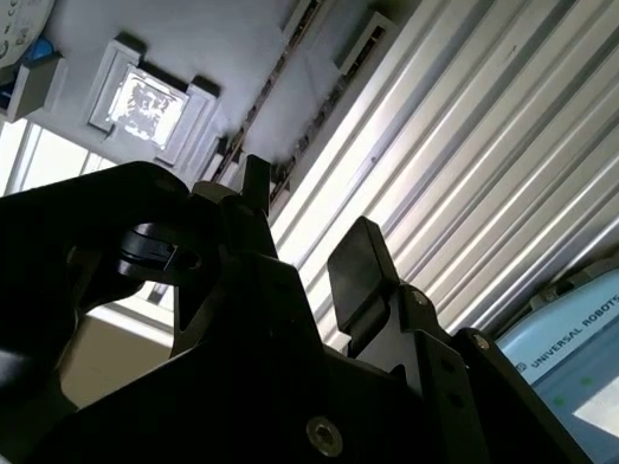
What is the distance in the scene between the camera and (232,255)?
3.89 inches

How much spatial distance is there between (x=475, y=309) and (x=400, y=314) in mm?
288

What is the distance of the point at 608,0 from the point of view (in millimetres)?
268

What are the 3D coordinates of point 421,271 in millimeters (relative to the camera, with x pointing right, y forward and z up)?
(84, 355, -30)

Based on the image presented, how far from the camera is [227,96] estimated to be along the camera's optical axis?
0.899 feet

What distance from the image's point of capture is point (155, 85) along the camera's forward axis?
0.854ft

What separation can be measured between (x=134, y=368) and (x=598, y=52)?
40.3cm

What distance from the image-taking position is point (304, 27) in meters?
0.250

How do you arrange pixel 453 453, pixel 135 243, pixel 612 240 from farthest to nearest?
pixel 612 240, pixel 135 243, pixel 453 453

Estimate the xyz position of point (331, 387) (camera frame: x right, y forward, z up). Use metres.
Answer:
(0.003, 0.072, -0.024)

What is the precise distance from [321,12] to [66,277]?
0.698 feet

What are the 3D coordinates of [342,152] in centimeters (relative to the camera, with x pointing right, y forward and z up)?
(2.1, 30.4, 5.2)

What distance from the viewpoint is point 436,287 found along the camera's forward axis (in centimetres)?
36.4

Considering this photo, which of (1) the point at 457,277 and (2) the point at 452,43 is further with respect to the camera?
(1) the point at 457,277

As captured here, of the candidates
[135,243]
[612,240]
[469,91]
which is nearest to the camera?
[135,243]

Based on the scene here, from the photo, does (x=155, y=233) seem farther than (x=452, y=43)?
No

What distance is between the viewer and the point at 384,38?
0.246m

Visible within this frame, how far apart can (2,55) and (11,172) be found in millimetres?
105

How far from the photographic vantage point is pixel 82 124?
0.269 meters

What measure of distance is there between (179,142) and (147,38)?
0.060 m

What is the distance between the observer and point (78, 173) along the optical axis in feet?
0.986

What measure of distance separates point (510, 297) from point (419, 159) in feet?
0.479
